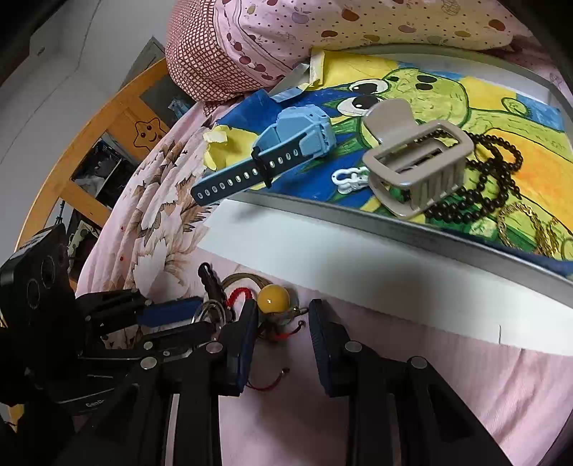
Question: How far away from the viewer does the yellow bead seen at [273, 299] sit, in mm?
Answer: Approximately 113 millimetres.

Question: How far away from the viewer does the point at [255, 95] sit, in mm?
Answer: Approximately 205 millimetres.

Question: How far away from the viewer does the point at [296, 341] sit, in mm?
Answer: Approximately 114 millimetres.

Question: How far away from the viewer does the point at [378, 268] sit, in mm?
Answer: Approximately 111 millimetres.

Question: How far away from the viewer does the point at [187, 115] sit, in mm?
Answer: Approximately 415 millimetres.

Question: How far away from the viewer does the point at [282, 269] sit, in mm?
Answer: Approximately 141 millimetres.

